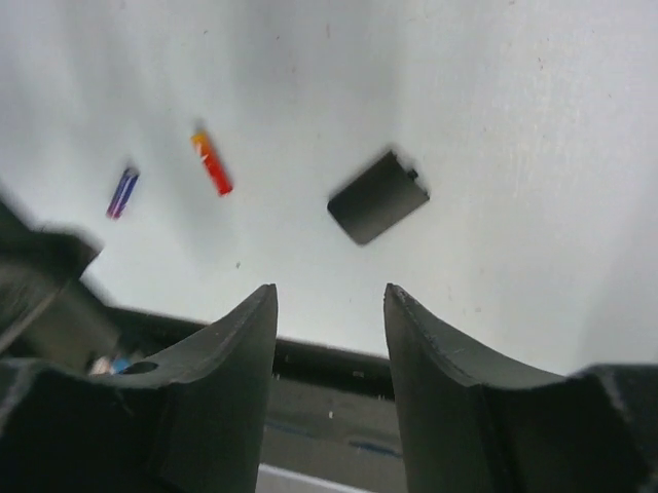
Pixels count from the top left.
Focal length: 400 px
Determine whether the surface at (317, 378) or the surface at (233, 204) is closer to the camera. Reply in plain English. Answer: Between the surface at (317, 378) and the surface at (233, 204), the one more in the foreground is the surface at (233, 204).
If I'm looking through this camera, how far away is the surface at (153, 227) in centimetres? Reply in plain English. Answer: Along the camera's viewing axis, the surface at (153, 227) is 31.2 centimetres out.
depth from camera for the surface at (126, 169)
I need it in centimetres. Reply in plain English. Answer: Seen from the camera, the surface at (126, 169) lies at a depth of 29.2 centimetres.
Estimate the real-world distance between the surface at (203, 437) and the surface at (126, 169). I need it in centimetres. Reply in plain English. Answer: The distance of the surface at (203, 437) from the surface at (126, 169) is about 27.4 centimetres.
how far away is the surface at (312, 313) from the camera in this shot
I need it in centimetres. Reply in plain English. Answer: The surface at (312, 313) lies at roughly 31.1 centimetres from the camera.
